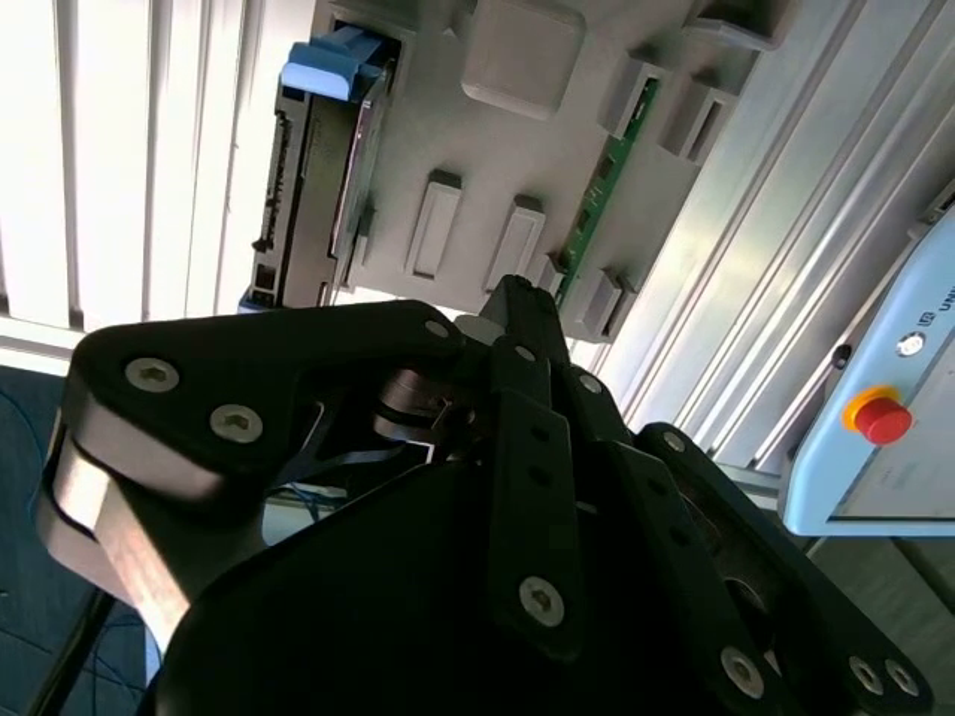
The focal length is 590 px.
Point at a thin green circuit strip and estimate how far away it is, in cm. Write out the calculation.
Location: (615, 155)
Edges: (564, 269), (648, 80)
Span in the image = sqrt((648 - 564)**2 + (269 - 80)**2) = 207 px
Real span ~ 10.2 cm
Distance = focal length * real span / span in the image = 590 * 10.2 / 207 = 29.1 cm
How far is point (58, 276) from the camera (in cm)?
33.1
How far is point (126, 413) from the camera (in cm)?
6.9
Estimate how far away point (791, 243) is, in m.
0.351
